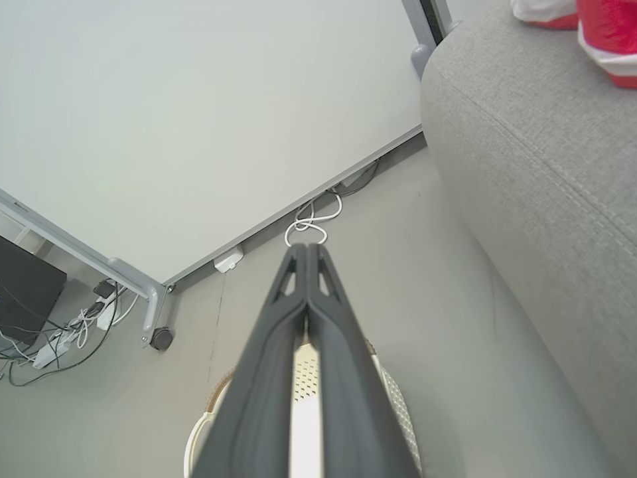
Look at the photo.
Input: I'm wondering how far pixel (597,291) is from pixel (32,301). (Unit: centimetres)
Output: That's roughly 232.8 centimetres.
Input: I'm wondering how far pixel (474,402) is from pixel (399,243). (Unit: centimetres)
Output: That's roughly 32.8 centimetres.
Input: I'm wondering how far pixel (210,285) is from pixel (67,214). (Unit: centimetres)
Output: That's roughly 41.9 centimetres.
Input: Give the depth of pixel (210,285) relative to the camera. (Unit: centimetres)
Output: 99.5 centimetres, roughly.
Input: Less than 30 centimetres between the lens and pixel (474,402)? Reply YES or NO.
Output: NO
